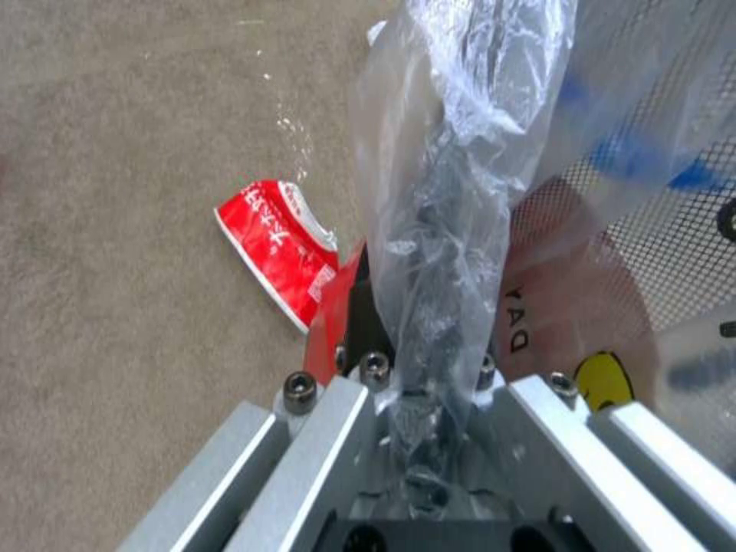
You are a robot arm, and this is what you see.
How far would I have to move to get from the point at <625, 435> to the red wrapper at <275, 244> in a straight line? Answer in a sentence.

As the crow flies, the point at <625, 435> to the red wrapper at <275, 244> is 17.4 inches.

closer one? the red wrapper at <275, 244> / the point at <625, 435>
Answer in a sentence.

Depth-wise, of the red wrapper at <275, 244> and the point at <625, 435>, the nearer is the point at <625, 435>.

Is the point at <234, 169> farther from the camera than the point at <169, 333>? Reply YES or NO.

YES

How long would a straight line from the point at <234, 169> to the point at <169, 333> be? Answer in a sentence.

The actual distance between the point at <234, 169> and the point at <169, 333> is close to 7.3 inches.

How far is the point at <308, 265> away from the point at <108, 425>? Answer in a sentence.

The real-world distance between the point at <308, 265> and the point at <108, 425> is approximately 10.1 inches.

Along the viewing direction, how far away is the point at <108, 425>? Answer in a sentence.

The z-distance from the camera to the point at <108, 425> is 15.9 inches.

Tell me the distance between the camera and the point at <308, 265>. Answer in a sentence.

The point at <308, 265> is at a depth of 18.9 inches.

